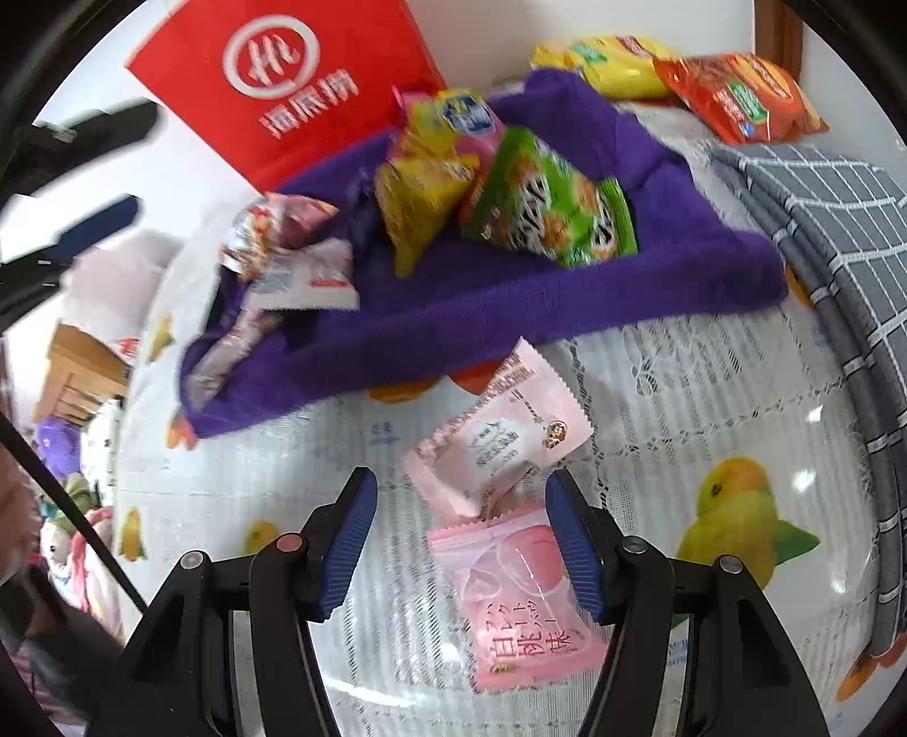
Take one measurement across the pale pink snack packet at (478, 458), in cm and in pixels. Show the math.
Actual span ~ 7.4 cm
Endpoints: (429, 505), (562, 380)
Span in the image = sqrt((562 - 429)**2 + (505 - 380)**2) = 183 px
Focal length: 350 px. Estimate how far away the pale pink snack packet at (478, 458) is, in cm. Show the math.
Depth = focal length * actual span / span in the image = 350 * 7.4 / 183 = 14.2 cm
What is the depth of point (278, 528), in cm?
16.7
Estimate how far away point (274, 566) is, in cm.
6.4
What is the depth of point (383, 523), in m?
0.151
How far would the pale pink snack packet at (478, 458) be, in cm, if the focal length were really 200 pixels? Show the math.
Depth = focal length * actual span / span in the image = 200 * 7.4 / 183 = 8.1 cm
